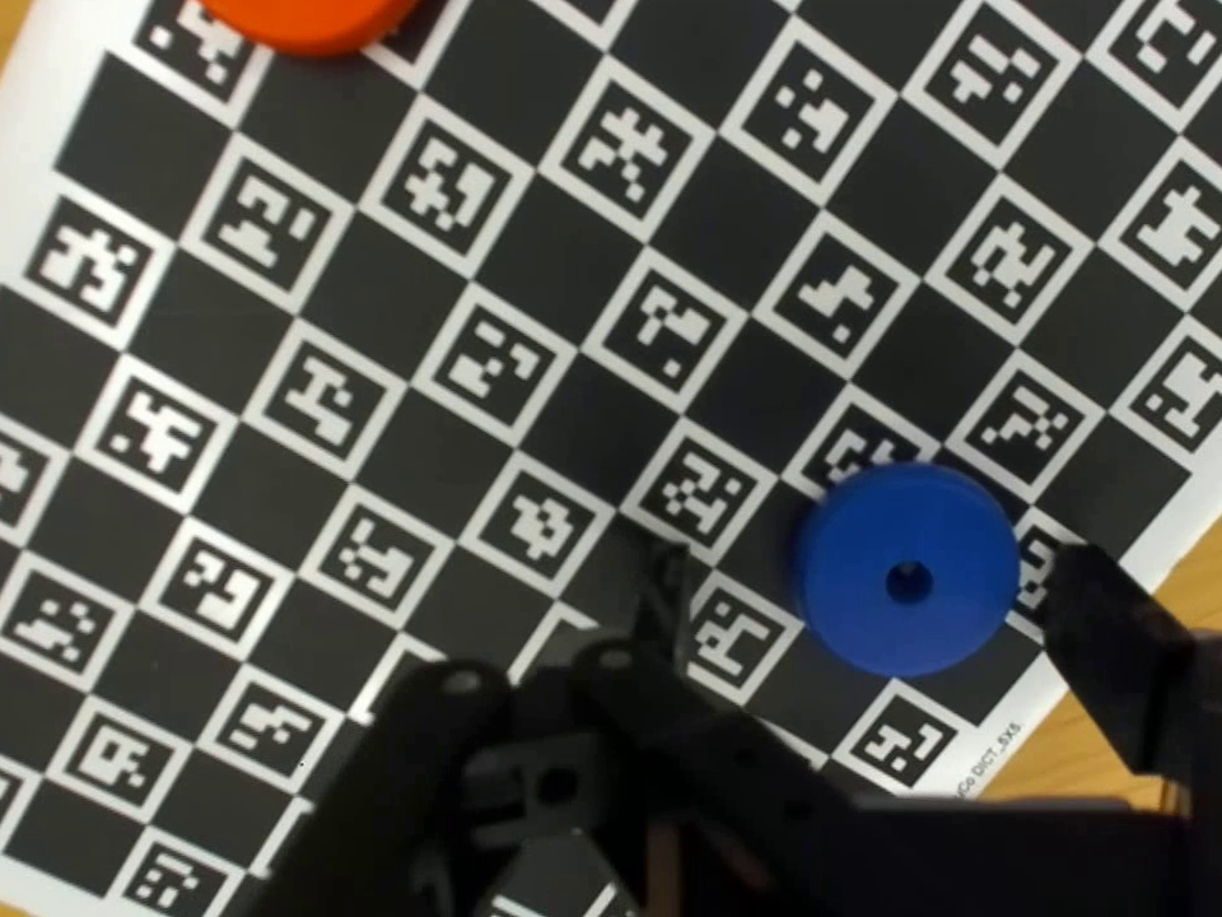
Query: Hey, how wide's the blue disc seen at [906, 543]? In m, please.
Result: 0.037 meters.
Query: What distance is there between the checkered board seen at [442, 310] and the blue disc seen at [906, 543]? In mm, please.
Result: 84 millimeters.
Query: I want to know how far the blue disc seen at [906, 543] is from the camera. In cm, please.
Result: 15.3 centimeters.
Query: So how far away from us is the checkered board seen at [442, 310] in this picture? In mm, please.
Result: 149 millimeters.
